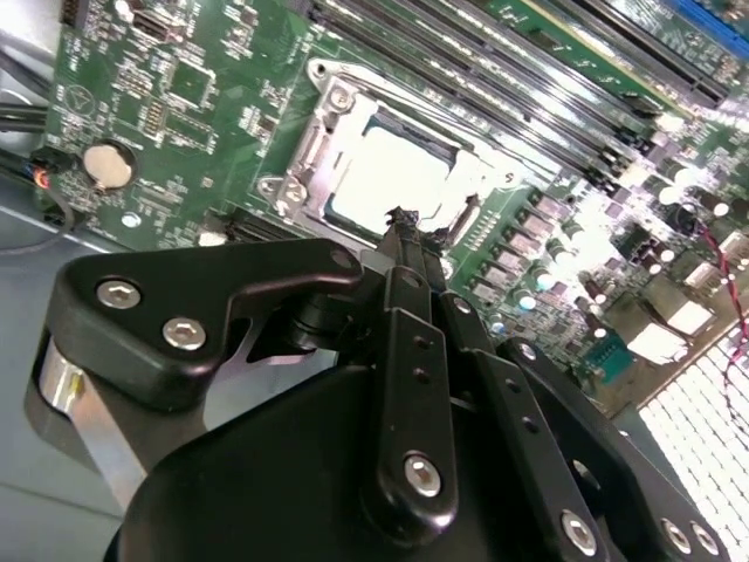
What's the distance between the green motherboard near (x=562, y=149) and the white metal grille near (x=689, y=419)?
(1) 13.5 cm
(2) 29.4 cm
1
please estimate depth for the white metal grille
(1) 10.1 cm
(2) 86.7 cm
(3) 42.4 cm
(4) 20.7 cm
4
